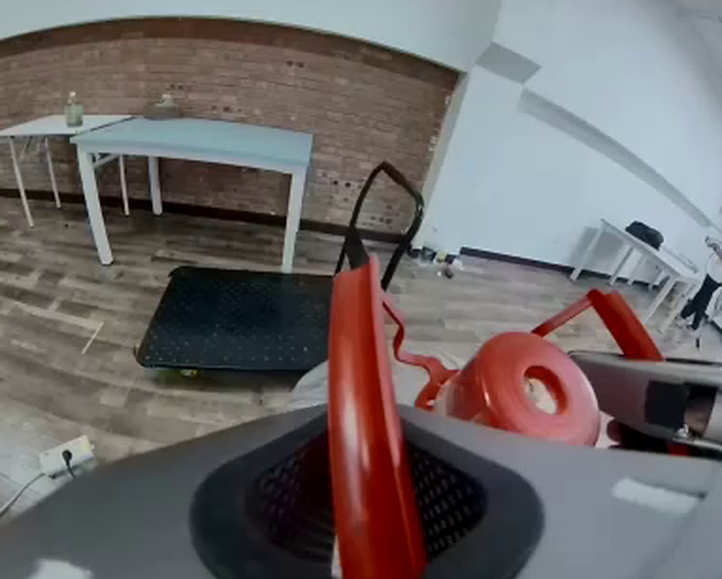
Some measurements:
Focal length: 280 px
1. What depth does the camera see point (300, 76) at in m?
Roughly 1.5 m
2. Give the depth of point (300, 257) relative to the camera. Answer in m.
Roughly 2.0 m
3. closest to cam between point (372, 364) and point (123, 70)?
Point (372, 364)
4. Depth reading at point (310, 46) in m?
Roughly 1.4 m
